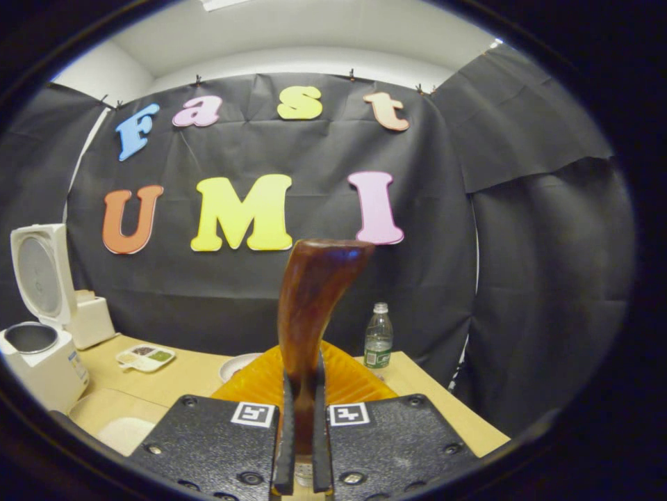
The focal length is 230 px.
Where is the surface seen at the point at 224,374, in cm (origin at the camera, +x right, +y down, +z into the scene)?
(-25.2, 34.4, 41.5)

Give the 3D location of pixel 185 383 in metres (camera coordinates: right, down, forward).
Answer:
(-0.333, 0.360, 0.351)

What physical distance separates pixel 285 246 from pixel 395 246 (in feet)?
1.29

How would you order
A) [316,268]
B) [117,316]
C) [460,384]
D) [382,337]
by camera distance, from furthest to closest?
[460,384] → [117,316] → [382,337] → [316,268]

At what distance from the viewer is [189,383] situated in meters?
0.36

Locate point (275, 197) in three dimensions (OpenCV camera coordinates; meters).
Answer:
(-0.203, -0.217, 0.761)

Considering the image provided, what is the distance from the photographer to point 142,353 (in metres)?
0.41

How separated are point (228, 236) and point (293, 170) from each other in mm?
366

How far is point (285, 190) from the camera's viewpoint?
771 mm

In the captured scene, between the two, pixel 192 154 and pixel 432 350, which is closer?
pixel 192 154

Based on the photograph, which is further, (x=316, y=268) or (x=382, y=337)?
(x=382, y=337)

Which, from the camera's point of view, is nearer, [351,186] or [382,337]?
[382,337]

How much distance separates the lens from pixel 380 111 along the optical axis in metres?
0.85

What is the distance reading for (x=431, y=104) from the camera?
34.87 inches

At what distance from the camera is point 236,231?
721 mm

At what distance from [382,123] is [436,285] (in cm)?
81.1

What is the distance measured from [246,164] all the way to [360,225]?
0.50 meters

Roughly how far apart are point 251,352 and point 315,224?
569 millimetres

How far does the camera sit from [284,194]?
76.9 cm

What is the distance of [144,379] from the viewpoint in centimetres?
29.8

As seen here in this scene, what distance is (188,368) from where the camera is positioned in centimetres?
42.2

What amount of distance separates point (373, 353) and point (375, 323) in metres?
0.08

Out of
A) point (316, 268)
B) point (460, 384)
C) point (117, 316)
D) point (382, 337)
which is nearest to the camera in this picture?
point (316, 268)
